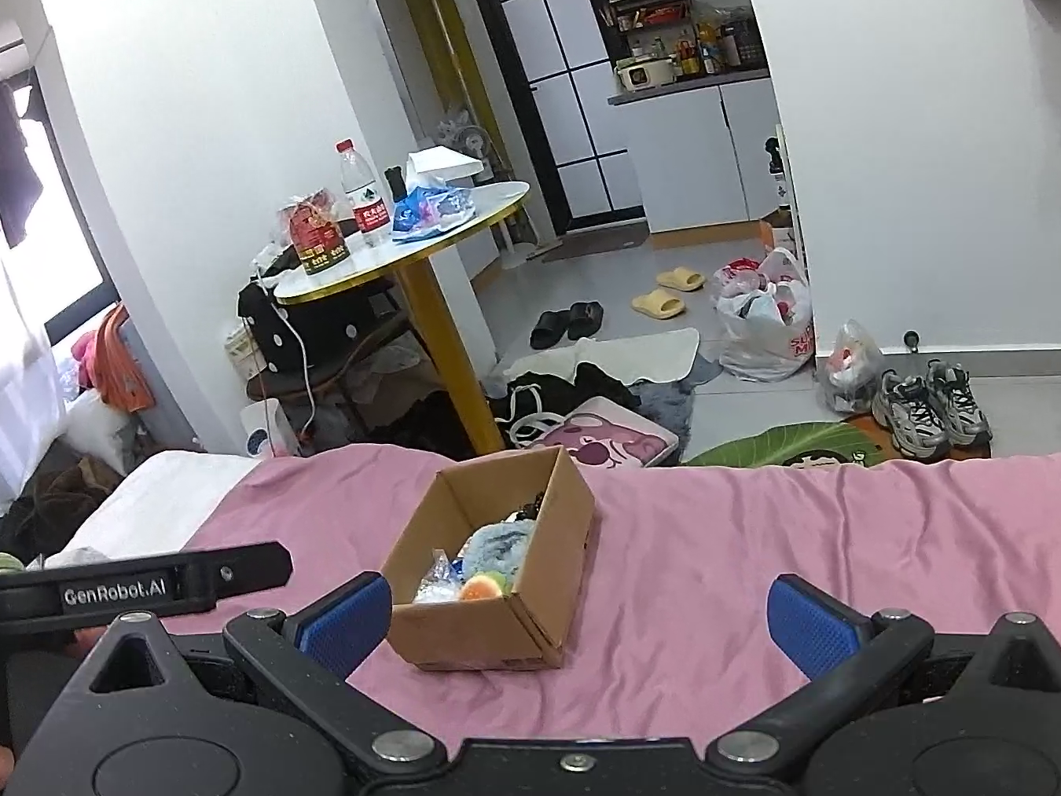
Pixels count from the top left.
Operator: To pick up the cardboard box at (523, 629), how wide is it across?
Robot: 0.180 m
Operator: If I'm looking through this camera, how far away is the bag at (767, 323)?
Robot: 1.371 m
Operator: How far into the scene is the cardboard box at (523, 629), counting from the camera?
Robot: 0.419 m
